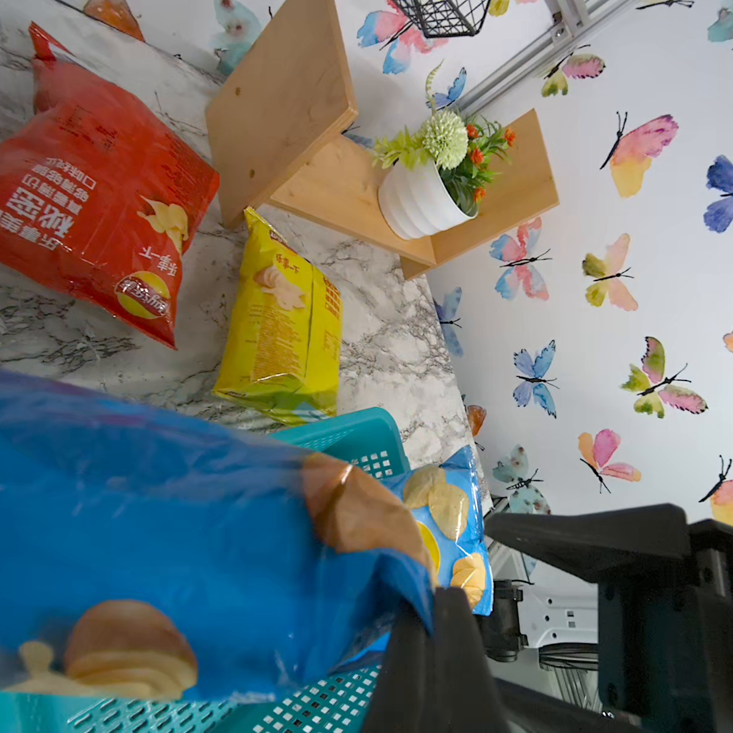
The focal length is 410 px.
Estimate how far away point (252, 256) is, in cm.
44.8
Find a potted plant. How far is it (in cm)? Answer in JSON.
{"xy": [433, 189], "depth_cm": 56.4}
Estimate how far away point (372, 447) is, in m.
0.48
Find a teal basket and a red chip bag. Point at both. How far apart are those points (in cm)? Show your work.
Teal basket: at (360, 438), depth ≈ 46.9 cm
Red chip bag: at (91, 194), depth ≈ 31.0 cm
Gap across the image ≈ 26.5 cm
Depth gap = 46.9 - 31.0 = 15.9 cm
Straight-line distance = sqrt(gap across the image^2 + depth gap^2) = sqrt(26.5^2 + 15.9^2) = 30.9 cm
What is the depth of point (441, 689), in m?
0.07
